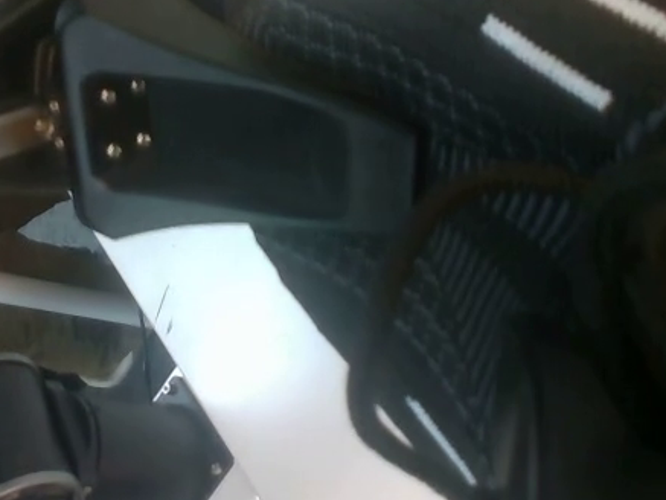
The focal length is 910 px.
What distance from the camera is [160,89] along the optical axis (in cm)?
17.4

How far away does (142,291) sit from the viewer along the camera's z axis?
635mm

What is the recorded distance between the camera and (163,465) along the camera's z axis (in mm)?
538

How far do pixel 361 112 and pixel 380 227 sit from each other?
0.86 inches

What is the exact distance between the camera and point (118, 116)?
181 mm

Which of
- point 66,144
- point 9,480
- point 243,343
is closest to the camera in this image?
point 66,144

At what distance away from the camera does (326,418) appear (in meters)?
0.507

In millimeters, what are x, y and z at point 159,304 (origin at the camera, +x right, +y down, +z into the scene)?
(-119, 37, 621)

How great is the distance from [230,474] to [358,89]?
439mm

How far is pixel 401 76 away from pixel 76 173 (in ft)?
0.243

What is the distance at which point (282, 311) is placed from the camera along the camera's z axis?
544 millimetres

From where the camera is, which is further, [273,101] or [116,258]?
[116,258]

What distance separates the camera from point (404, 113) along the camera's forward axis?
0.153 metres

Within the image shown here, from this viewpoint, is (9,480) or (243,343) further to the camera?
(243,343)

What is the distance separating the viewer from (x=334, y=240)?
0.589 feet

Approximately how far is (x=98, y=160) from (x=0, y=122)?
0.83 inches

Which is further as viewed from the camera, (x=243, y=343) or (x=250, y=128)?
(x=243, y=343)

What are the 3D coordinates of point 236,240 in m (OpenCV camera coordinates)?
(-0.061, -0.006, 0.583)

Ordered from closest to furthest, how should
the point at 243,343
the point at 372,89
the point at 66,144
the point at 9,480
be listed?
the point at 372,89 < the point at 66,144 < the point at 9,480 < the point at 243,343

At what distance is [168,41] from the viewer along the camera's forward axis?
0.556 ft

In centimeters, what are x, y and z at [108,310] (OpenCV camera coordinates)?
(-32.3, 8.7, 130.7)

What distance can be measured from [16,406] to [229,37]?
0.366m

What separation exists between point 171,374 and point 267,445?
0.105m
